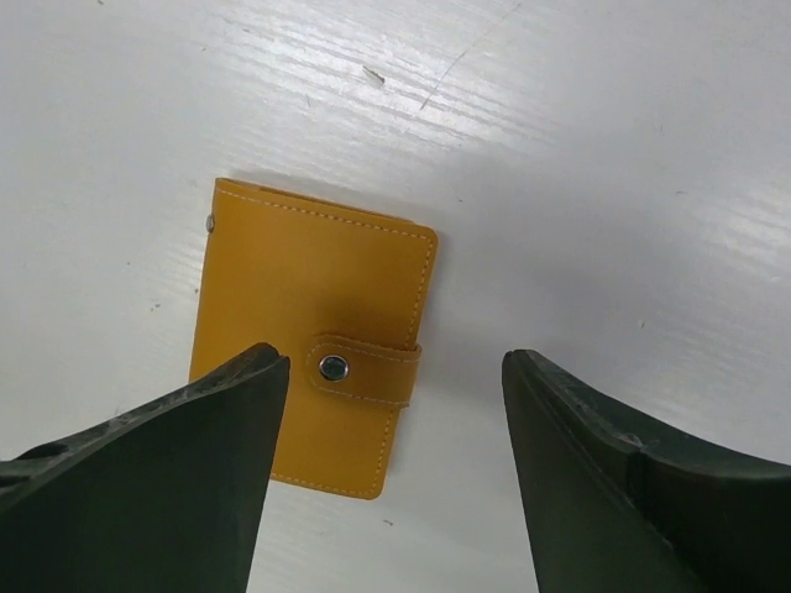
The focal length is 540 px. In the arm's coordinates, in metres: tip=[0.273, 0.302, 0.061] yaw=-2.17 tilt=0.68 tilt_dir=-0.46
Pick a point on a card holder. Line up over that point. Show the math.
Card holder: at (315, 271)
Going straight down, the gripper lands at: (406, 322)
Error right in the picture ≈ -0.031 m
Error up in the picture ≈ 0.017 m
Picture right, in the arm's axes = (cos(yaw), sin(yaw)) = (cos(-2.17), sin(-2.17)) = (-0.564, -0.826)
Picture up, in the arm's axes = (-sin(yaw), cos(yaw)) = (0.826, -0.564)
Move = error right × picture right + error up × picture up = -0.031 × (-0.564, -0.826) + 0.017 × (0.826, -0.564) = (0.032, 0.016) m
New position = tip + move = (0.273, 0.302) + (0.032, 0.016) = (0.305, 0.318) m
Length of the move = √(0.032² + 0.016²) = 0.036 m
Lined up before the move (within 0.02 m)? 0.036 ≥ 0.02, so no
